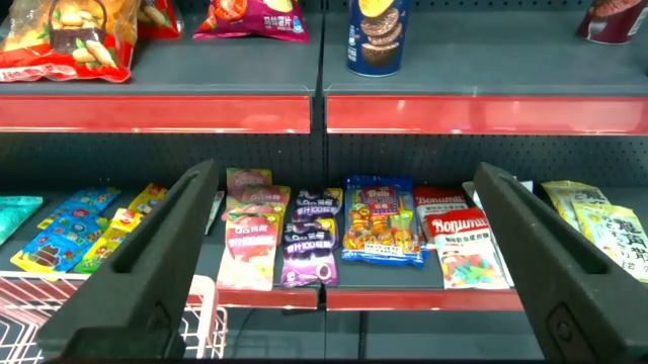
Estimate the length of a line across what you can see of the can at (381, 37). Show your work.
Actual size ≈ 6.1 cm
Endpoints: (348, 36), (403, 38)
Apparent size = √((403 − 348)² + (38 − 36)²) = 55 px
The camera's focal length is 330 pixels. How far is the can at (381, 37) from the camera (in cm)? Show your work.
Depth = focal length × actual size / apparent size = 330 × 6.1 / 55 = 36.6 cm
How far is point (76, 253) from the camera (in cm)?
70.0
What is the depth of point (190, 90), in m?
0.352
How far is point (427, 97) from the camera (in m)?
0.341
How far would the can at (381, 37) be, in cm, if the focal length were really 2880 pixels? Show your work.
Depth = focal length × actual size / apparent size = 2880 × 6.1 / 55 = 319.4 cm
